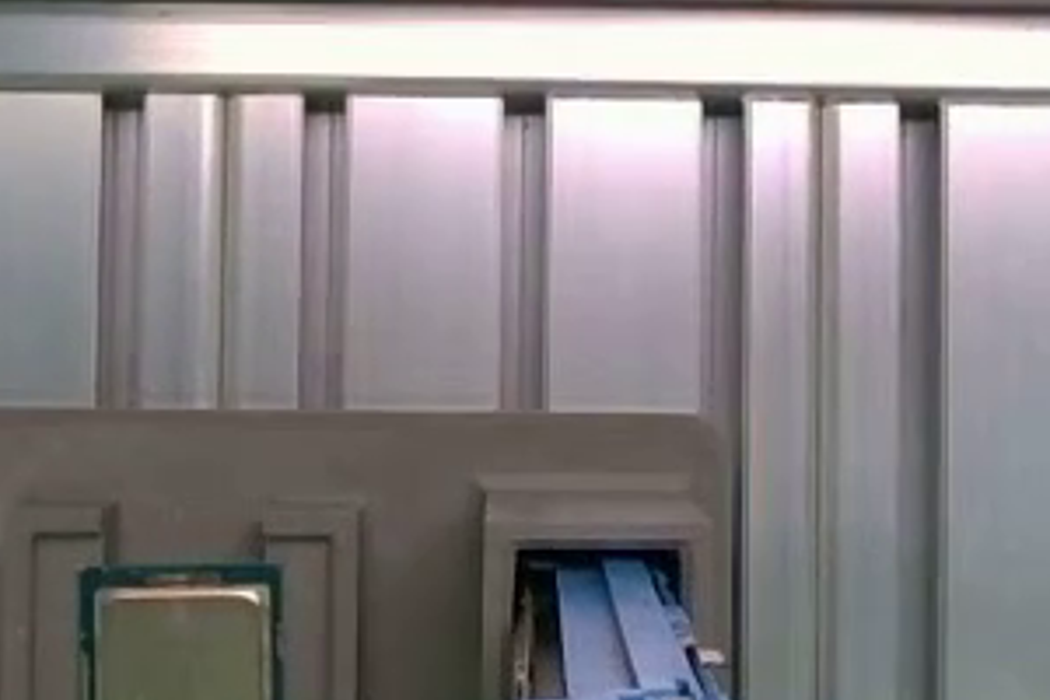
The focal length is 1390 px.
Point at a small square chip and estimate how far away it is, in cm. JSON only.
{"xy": [180, 642], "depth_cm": 24.9}
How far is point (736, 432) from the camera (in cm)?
27.6
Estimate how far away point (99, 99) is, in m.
0.272
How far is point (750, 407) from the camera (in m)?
0.275
